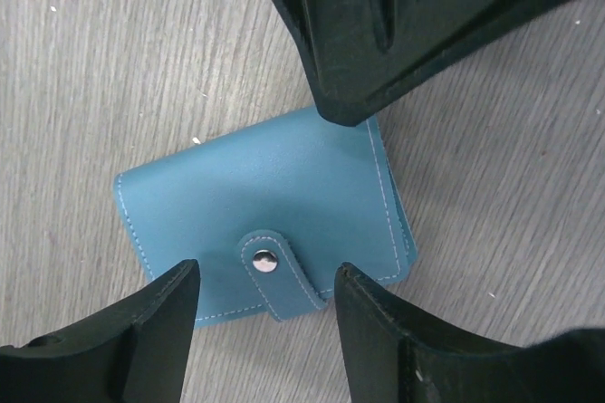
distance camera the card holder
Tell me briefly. Looks like 14.7 cm.
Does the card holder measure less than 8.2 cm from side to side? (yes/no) No
